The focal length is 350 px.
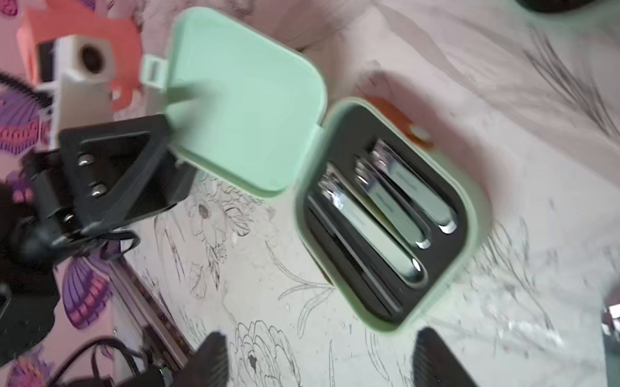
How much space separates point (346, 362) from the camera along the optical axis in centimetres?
27.0

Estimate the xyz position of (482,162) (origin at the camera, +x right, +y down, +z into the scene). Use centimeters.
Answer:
(8.5, -1.5, 17.1)

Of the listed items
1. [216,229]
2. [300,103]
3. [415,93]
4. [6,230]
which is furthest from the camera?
[216,229]

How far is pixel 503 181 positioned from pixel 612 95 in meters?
0.053

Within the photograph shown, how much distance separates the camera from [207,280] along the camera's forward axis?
1.396ft

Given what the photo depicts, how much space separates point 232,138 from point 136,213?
0.303 ft

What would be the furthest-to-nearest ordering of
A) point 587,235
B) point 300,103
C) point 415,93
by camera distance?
point 300,103, point 415,93, point 587,235

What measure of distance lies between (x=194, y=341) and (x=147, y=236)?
0.175m

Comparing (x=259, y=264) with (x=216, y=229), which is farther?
(x=216, y=229)

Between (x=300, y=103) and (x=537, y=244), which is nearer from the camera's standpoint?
(x=537, y=244)

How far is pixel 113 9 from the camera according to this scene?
0.544 m

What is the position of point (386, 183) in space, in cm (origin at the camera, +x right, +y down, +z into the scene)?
(4.4, -0.6, 20.2)

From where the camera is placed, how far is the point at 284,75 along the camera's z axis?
222 mm

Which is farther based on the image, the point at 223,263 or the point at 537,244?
the point at 223,263

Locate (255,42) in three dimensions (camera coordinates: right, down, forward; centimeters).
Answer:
(-3.4, -8.9, 21.4)

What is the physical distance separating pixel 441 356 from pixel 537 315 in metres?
0.111

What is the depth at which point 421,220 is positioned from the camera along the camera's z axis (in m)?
0.188

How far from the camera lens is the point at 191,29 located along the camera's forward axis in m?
0.215

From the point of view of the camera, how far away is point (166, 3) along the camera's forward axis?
1.314 feet

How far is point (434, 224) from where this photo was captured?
0.599 ft

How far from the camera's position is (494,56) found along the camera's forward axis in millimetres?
157

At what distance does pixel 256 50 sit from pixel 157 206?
14.7 centimetres

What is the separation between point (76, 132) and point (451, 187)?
0.234 metres
